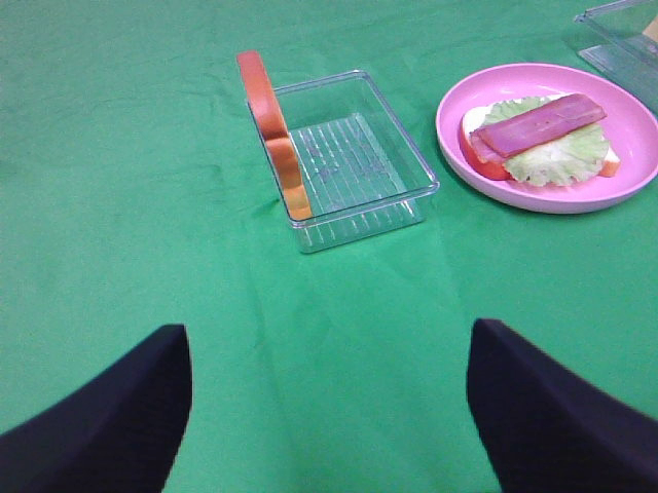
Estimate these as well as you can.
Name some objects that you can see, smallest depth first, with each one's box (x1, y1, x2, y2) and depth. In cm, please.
lettuce leaf: [483, 97, 610, 186]; 47.6 cm
tomato slice: [458, 124, 512, 181]; 48.1 cm
ham slice: [471, 93, 606, 159]; 48.9 cm
clear plastic container: [275, 70, 439, 253]; 50.7 cm
pink plate: [436, 64, 658, 214]; 50.8 cm
bread slice: [459, 93, 621, 181]; 52.3 cm
clear plastic container: [575, 0, 658, 113]; 64.6 cm

